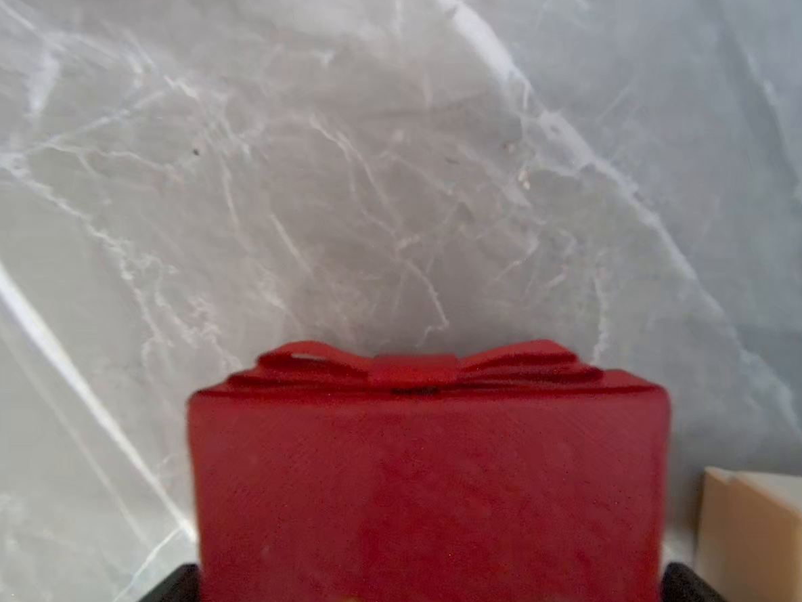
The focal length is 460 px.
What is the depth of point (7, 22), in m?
0.110
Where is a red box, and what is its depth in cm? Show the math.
Pixel: (428, 501)
Edges: (200, 544), (659, 542)
Size in pixels = sqrt((659 - 200)**2 + (544 - 542)**2) = 459 px
Physical size ~ 7.9 cm
Depth = focal length * physical size / size in pixels = 460 * 7.9 / 459 = 7.9 cm
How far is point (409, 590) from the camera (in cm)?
7.9
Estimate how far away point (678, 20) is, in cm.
10.7
